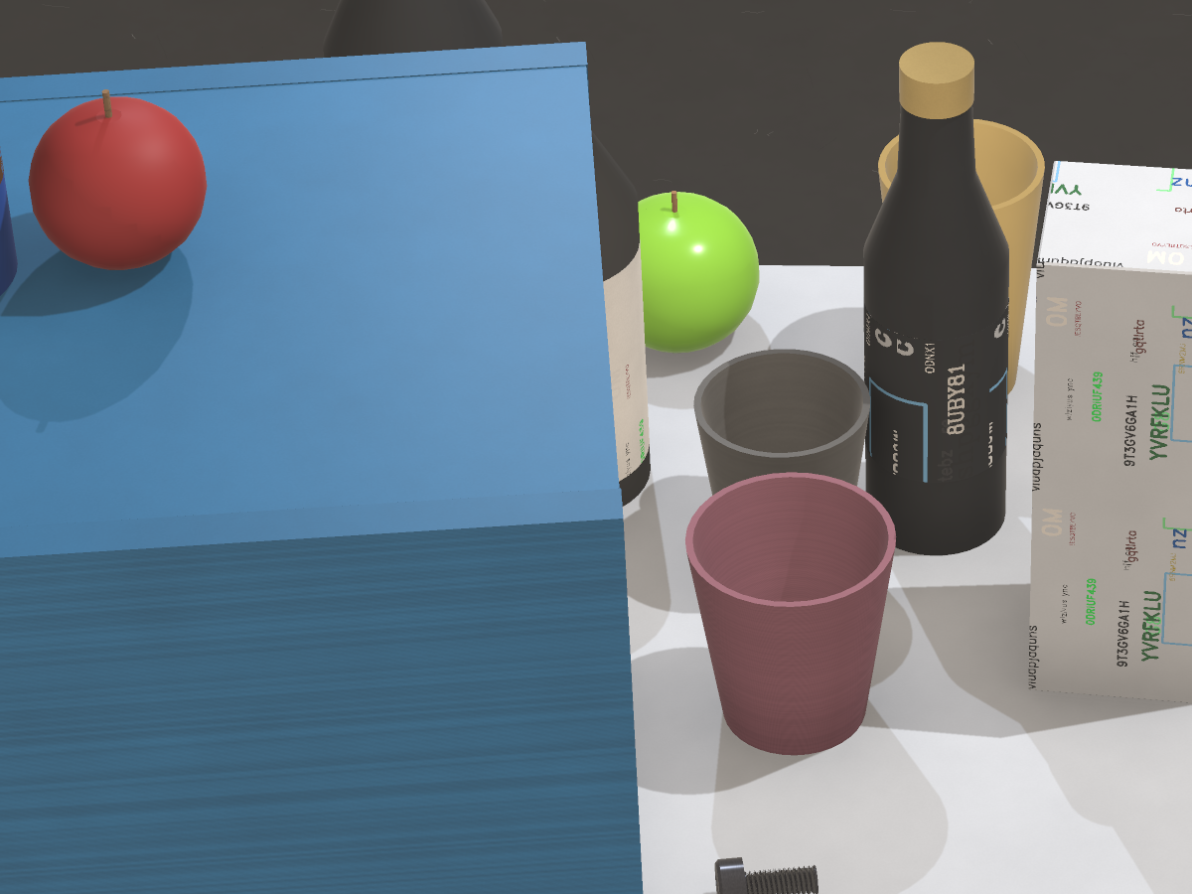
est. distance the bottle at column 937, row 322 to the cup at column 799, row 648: 0.16 m.
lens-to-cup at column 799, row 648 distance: 1.80 m.
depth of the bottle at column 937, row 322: 1.86 m.
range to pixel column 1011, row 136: 1.98 m.
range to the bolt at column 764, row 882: 1.77 m.
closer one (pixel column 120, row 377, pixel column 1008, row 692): Pixel column 120, row 377.
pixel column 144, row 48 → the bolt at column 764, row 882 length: 1.83 m.
